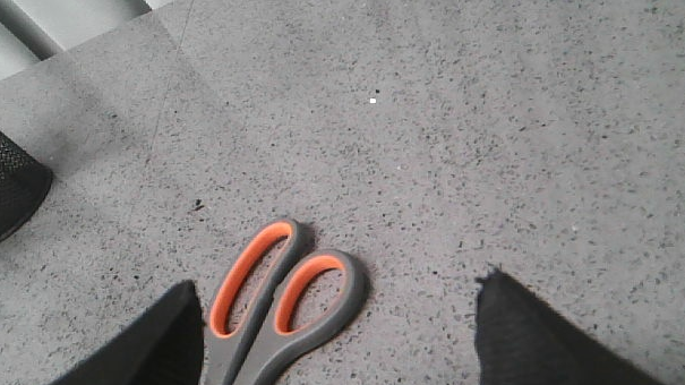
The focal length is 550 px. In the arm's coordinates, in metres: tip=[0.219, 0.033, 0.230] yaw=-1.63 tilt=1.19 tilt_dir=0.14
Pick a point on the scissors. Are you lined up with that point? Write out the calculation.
Scissors: at (250, 356)
Spot straight below the gripper: below the image
Gap right in the image ≈ -0.100 m
Gap up in the image ≈ 0.058 m
Image right, in the arm's axes = (cos(yaw), sin(yaw)) = (cos(-1.63), sin(-1.63)) = (-0.059, -0.998)
Image up, in the arm's axes = (-sin(yaw), cos(yaw)) = (0.998, -0.059)
Move = gap right × image right + gap up × image up = -0.100 × (-0.059, -0.998) + 0.058 × (0.998, -0.059) = (0.064, 0.096) m
Goal = tip + move = (0.219, 0.033) + (0.064, 0.096) = (0.283, 0.129) m
Length of the move = √(0.064² + 0.096²) = 0.115 m
Lined up (within 0.02 m)? 0.115 ≥ 0.02, so no
